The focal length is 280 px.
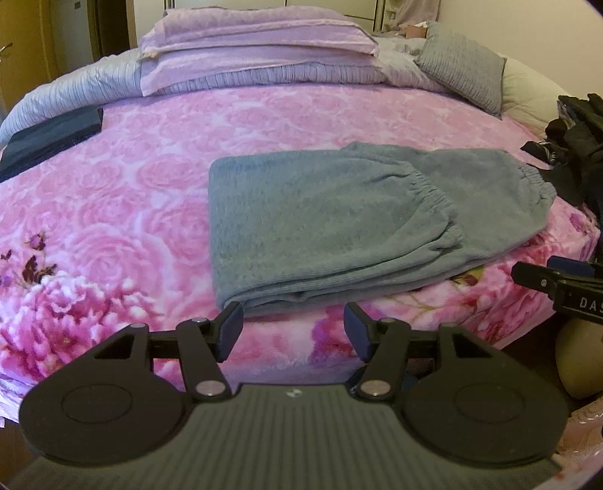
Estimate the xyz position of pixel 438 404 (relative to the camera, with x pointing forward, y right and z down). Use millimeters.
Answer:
(55, 31, 35)

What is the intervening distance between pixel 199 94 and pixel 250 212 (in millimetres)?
547

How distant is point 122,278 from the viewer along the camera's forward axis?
26.1 centimetres

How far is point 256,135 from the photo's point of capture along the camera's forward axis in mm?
486

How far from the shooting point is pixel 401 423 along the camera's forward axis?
0.053 metres

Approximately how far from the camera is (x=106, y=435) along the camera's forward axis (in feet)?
0.133

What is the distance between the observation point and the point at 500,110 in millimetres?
845

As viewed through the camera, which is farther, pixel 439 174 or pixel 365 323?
pixel 439 174

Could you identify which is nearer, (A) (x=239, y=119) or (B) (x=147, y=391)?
(B) (x=147, y=391)

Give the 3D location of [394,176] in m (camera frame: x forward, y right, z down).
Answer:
(0.356, 0.120, -0.101)

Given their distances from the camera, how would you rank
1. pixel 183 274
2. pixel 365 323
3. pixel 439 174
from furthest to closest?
pixel 439 174
pixel 183 274
pixel 365 323

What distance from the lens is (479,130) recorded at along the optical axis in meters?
0.673

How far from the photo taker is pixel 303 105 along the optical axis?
60.6 cm

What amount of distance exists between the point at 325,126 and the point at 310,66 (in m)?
0.338

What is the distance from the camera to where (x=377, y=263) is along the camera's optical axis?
275 mm

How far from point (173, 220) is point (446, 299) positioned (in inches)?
12.79

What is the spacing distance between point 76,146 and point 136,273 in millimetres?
486
